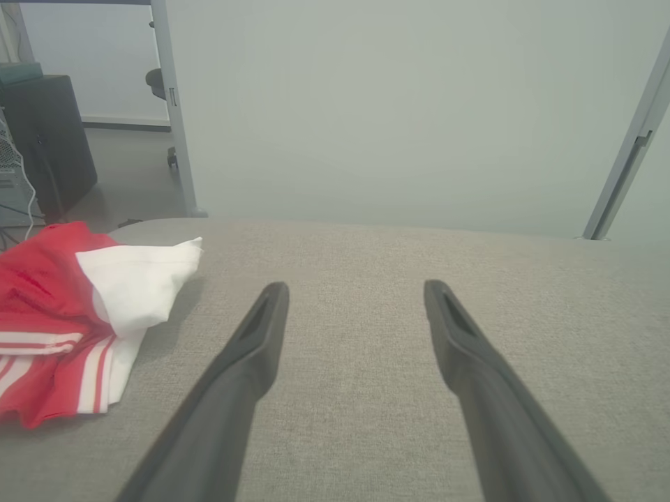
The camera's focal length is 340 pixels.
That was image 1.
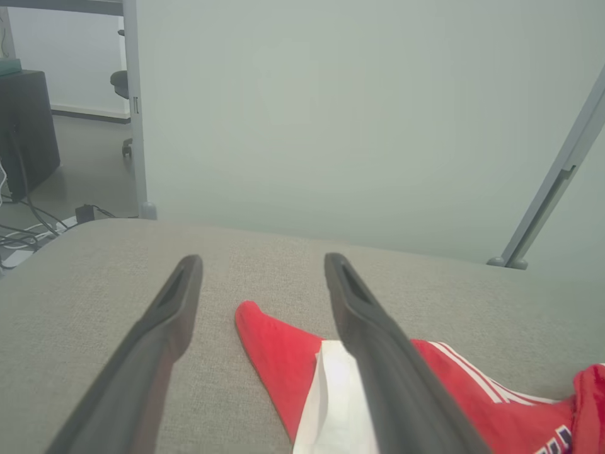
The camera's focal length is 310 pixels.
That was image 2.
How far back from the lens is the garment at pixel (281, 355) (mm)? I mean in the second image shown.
Estimated at 263 millimeters.
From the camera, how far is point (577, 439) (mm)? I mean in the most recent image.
Approximately 225 millimeters.
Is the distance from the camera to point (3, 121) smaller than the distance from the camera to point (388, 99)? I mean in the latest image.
No.
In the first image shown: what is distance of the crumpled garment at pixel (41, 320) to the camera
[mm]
252 millimeters from the camera.
